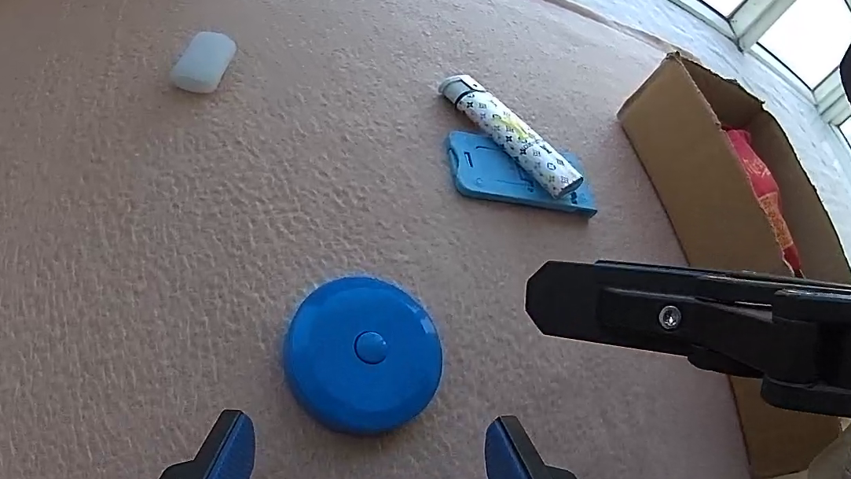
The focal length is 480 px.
Input: The patterned white lighter near (500, 123) or the blue cap near (360, 344), which one's closer?
Output: The blue cap.
Input: The cardboard box near (674, 119) from the patterned white lighter near (500, 123), distance? (in m)
Output: Roughly 0.127 m.
Input: Would you mind estimating how wide the blue cap near (360, 344) is? (in m)
Output: Roughly 0.049 m.
Input: What's the depth of the small white cap near (203, 63) in this frame? (in m)
Output: Roughly 0.178 m.
Input: How far off is the cardboard box near (674, 119) from whoever took this picture? (in m)
Output: Roughly 0.235 m.
